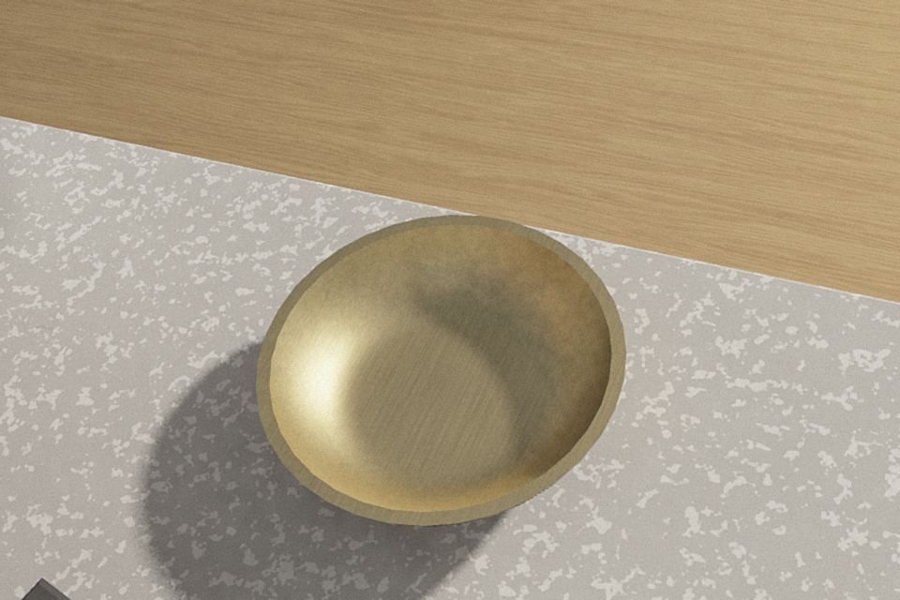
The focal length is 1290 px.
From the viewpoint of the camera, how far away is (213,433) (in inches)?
11.51

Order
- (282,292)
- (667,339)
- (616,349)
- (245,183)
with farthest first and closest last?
(245,183) → (282,292) → (667,339) → (616,349)

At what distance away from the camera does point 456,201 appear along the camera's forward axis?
1.411 metres

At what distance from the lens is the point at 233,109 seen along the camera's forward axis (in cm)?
154.7

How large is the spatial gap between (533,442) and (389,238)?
5.8cm

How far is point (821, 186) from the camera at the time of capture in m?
1.355

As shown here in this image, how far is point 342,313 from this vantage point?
0.967ft

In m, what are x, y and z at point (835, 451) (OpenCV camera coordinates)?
(0.080, 0.031, 0.269)

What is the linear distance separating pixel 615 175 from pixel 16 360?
113.6cm

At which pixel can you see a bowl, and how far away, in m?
[441, 370], 0.289 m

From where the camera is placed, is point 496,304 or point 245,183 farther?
point 245,183

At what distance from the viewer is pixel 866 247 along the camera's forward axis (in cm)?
129.9

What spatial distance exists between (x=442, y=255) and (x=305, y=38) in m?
1.357

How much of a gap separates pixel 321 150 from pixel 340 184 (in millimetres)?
61

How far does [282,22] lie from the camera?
1.631m

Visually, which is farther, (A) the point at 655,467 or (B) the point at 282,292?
(B) the point at 282,292

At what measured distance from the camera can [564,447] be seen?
0.869 ft

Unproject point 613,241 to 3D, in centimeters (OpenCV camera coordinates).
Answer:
(17.1, -6.1, 134.8)
